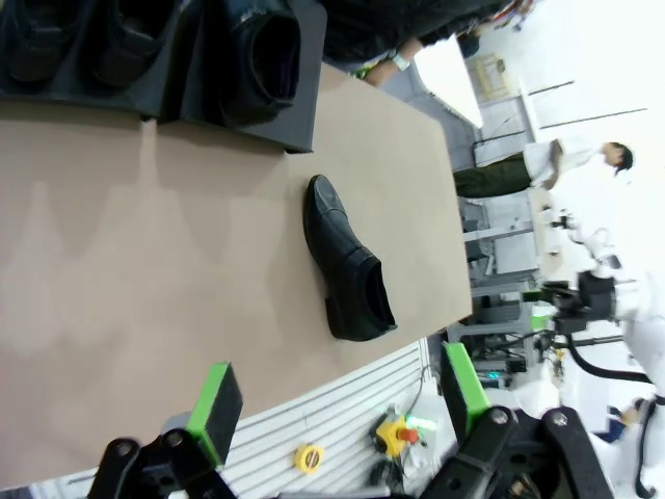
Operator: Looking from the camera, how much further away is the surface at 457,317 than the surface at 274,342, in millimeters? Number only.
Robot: 474
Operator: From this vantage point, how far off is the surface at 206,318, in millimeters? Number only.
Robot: 443
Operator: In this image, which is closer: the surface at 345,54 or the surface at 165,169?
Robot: surface at 165,169
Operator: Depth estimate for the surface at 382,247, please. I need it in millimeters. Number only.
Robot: 755
